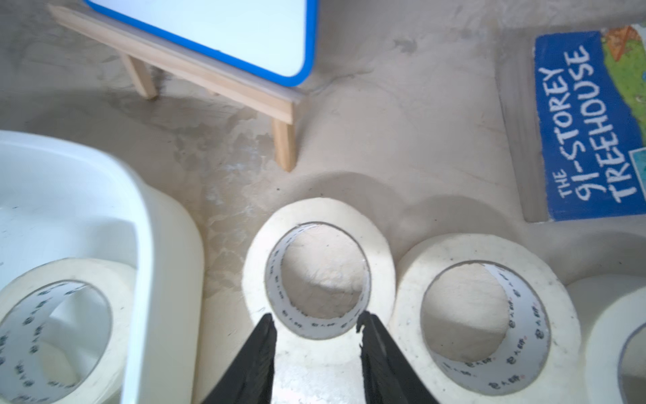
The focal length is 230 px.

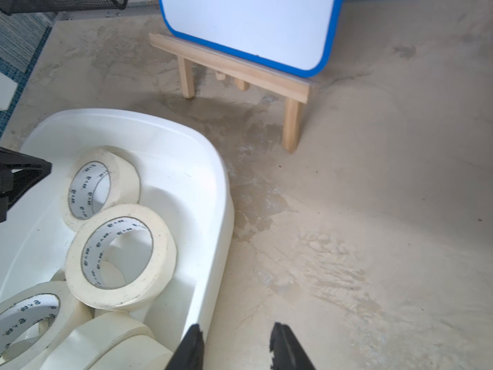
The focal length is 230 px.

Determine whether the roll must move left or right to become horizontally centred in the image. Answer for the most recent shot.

right

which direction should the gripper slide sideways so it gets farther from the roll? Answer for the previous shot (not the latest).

left

